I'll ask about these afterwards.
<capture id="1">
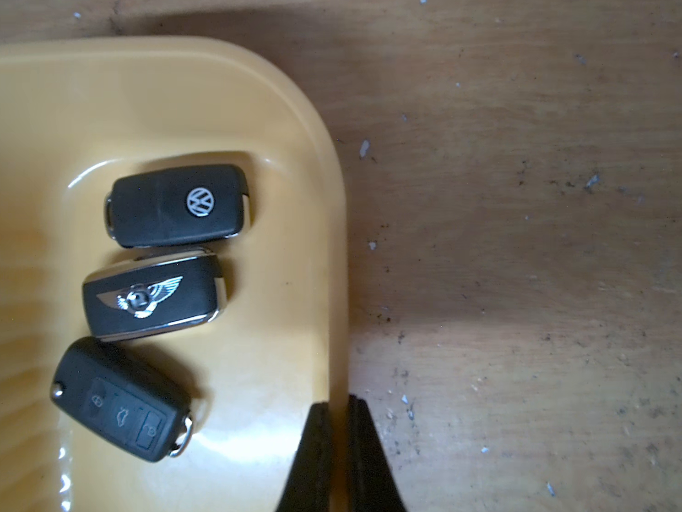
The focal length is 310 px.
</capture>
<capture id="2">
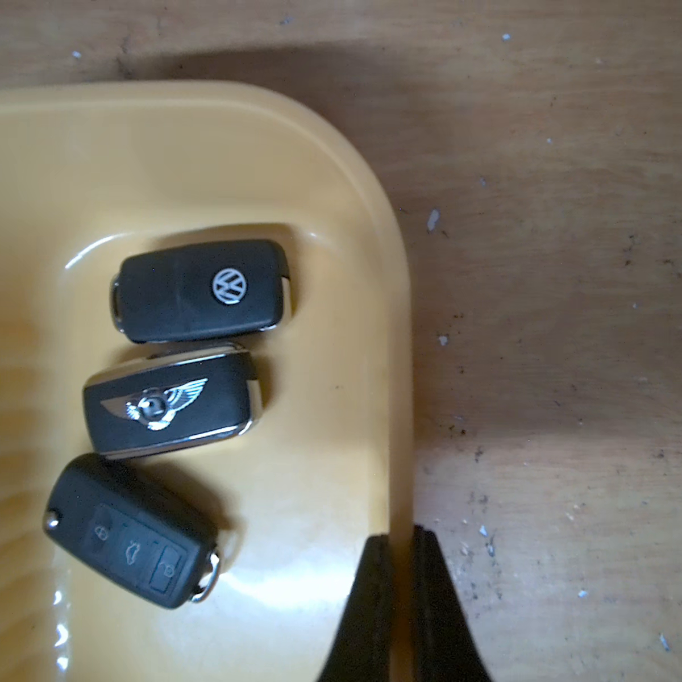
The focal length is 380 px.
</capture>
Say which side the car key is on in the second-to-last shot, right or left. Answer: left
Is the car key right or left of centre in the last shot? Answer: left
